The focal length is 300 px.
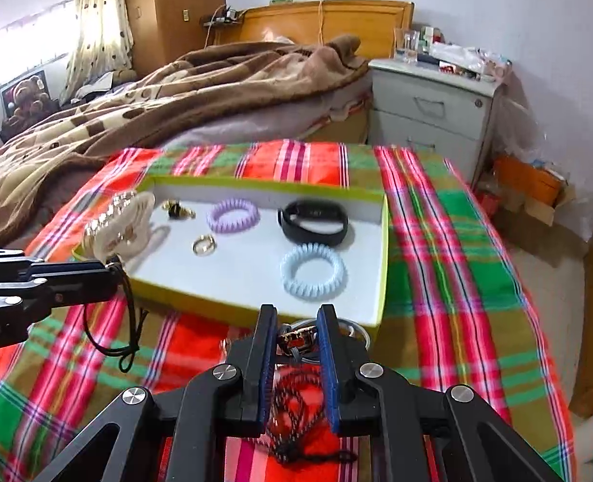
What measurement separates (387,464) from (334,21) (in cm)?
156.2

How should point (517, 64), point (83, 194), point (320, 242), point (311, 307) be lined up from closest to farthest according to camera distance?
point (311, 307) → point (320, 242) → point (83, 194) → point (517, 64)

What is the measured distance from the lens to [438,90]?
27.85 inches

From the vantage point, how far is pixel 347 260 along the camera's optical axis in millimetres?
254

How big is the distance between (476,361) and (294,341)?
0.487ft

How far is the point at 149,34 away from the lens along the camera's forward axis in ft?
5.098

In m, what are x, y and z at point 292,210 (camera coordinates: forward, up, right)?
(0.291, 0.030, -0.004)

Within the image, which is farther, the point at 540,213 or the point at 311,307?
the point at 540,213

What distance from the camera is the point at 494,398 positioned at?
5.91 inches

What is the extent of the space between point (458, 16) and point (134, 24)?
7.425 feet

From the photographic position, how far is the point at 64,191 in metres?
0.471

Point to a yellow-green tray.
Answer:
(380, 253)

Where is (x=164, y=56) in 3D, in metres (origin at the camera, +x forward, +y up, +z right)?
(1.582, 1.248, -0.891)

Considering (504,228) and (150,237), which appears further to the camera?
(504,228)

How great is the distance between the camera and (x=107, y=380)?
0.169m

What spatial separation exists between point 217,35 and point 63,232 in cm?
204.4

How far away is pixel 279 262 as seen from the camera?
0.839 feet

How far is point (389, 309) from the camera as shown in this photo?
0.216 metres
